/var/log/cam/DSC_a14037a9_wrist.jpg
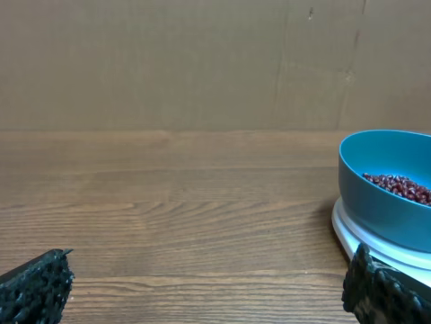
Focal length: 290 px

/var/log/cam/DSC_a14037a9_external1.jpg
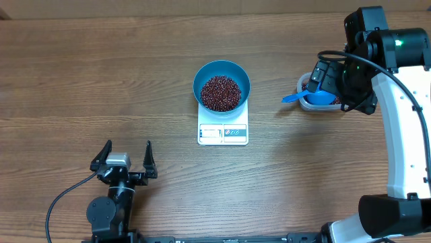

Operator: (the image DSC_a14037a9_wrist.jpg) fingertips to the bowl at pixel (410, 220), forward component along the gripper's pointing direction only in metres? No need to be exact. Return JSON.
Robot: {"value_m": 0.13}
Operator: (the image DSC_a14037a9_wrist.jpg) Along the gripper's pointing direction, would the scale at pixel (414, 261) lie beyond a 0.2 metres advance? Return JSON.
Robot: {"value": false}
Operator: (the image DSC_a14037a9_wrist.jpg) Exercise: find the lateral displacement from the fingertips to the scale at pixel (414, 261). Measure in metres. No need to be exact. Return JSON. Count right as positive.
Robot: {"right_m": 0.19}
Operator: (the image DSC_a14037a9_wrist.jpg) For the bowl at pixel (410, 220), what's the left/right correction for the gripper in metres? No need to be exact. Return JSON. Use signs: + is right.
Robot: {"right_m": 0.17}
